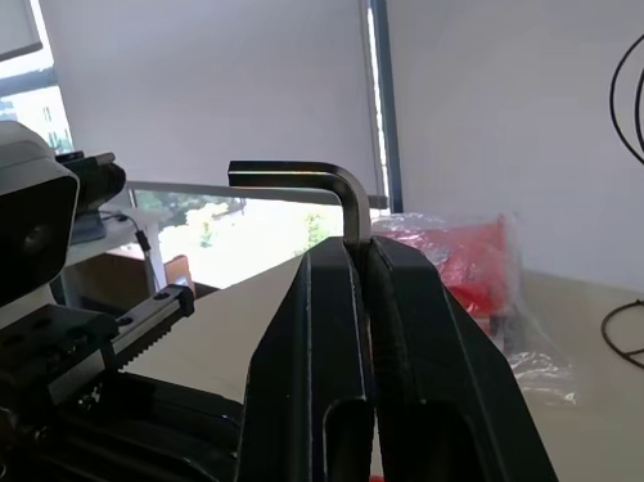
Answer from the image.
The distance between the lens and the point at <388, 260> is 82 mm.
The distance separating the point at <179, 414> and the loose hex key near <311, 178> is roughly 71 mm.
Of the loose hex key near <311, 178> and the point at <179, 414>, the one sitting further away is the point at <179, 414>.
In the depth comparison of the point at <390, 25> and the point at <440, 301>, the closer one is the point at <440, 301>.
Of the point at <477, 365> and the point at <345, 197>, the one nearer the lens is the point at <477, 365>.
